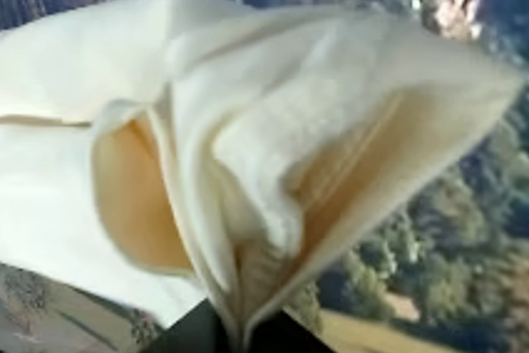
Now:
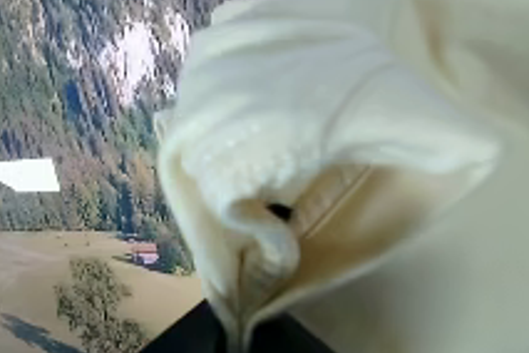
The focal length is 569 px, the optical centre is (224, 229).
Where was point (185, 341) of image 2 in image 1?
on the gripper
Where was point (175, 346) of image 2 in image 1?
on the gripper
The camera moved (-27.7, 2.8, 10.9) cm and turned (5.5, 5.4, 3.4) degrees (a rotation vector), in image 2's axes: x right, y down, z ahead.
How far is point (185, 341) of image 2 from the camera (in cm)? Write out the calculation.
Match in image 1: it moves with the camera, so can't triangulate
Depth by eye ≈ 12.5 cm
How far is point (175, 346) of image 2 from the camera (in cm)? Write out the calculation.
Match in image 1: it moves with the camera, so can't triangulate
Depth by eye ≈ 12.2 cm
